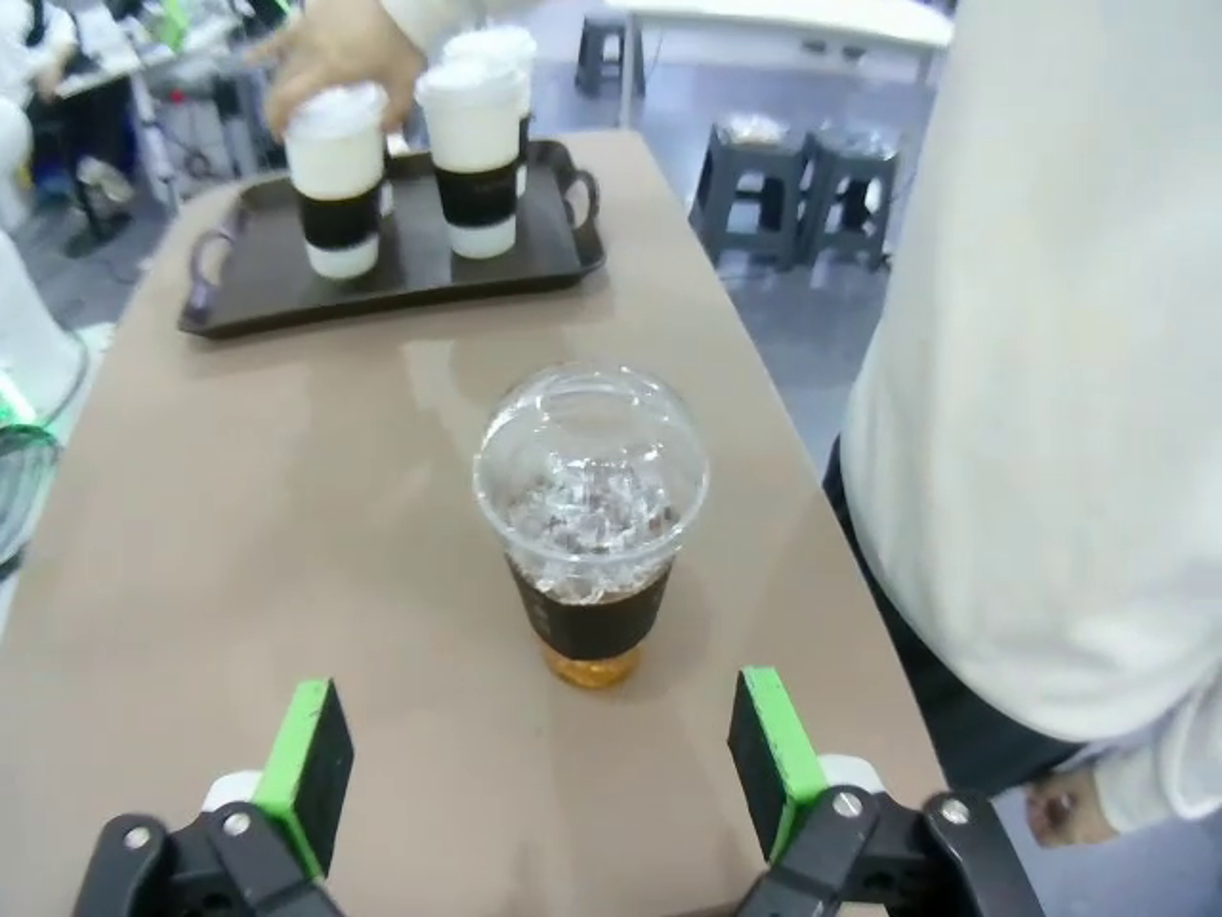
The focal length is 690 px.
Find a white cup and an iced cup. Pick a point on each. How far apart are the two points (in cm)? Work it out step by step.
White cup: pixel (333, 138), depth: about 45.4 cm
Iced cup: pixel (592, 463), depth: about 23.7 cm
Difference across the image: about 32.5 cm
Depth difference = 45.4 - 23.7 = 21.7 cm
Straight-line distance = sqrt(difference across the image^2 + depth difference^2) = sqrt(32.5^2 + 21.7^2) = 39.1 cm
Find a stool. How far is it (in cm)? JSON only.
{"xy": [732, 161], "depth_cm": 199.1}
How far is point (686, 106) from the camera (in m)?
3.19
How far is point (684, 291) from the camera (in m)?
0.59
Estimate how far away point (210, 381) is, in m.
0.51
